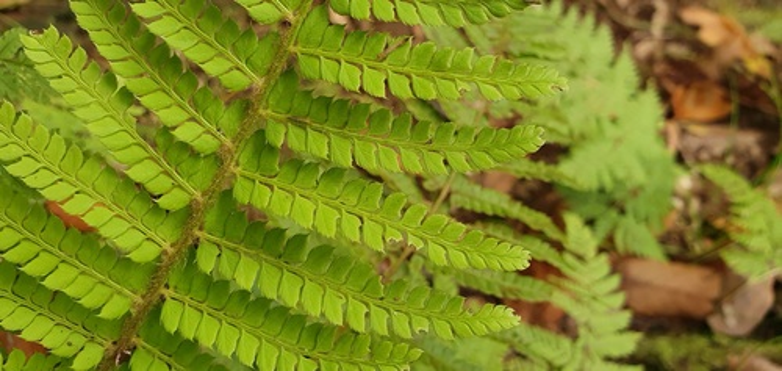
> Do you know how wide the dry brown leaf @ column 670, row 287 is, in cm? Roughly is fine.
approx. 3 cm
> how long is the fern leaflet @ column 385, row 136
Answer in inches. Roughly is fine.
approx. 3 in
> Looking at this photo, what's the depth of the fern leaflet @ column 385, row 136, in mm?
approx. 388 mm
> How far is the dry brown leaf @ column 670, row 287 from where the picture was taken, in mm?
approx. 815 mm
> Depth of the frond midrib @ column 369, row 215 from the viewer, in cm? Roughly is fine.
approx. 39 cm
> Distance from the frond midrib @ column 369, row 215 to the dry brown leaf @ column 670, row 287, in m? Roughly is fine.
approx. 0.47 m
